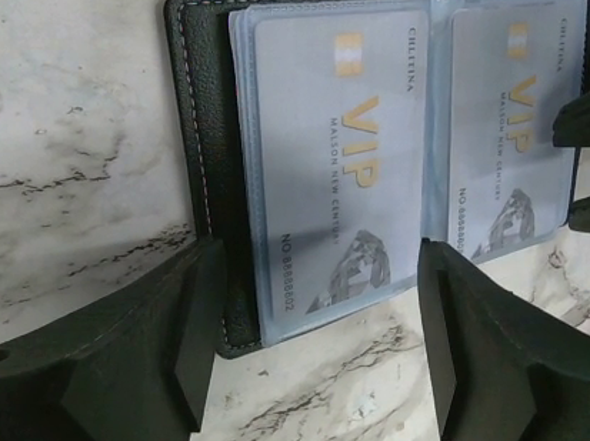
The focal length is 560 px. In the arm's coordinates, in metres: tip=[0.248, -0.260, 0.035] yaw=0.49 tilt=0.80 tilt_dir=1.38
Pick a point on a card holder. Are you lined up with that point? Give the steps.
Card holder: at (196, 14)
Spot straight below the gripper: (300, 240)
Gap right in the picture ≈ -0.024 m
Gap up in the picture ≈ 0.061 m
Picture right, in the arm's axes = (cos(yaw), sin(yaw)) = (cos(0.49), sin(0.49)) = (0.882, 0.471)
Picture up, in the arm's axes = (-sin(yaw), cos(yaw)) = (-0.471, 0.882)
Move = gap right * picture right + gap up * picture up = -0.024 * (0.882, 0.471) + 0.061 * (-0.471, 0.882) = (-0.050, 0.042) m
Target = tip + move = (0.248, -0.260) + (-0.050, 0.042) = (0.198, -0.218) m
Distance to move = sqrt((-0.050)^2 + 0.042^2) = 0.065 m
Lined up (within 0.02 m)? 0.065 >= 0.02, so no
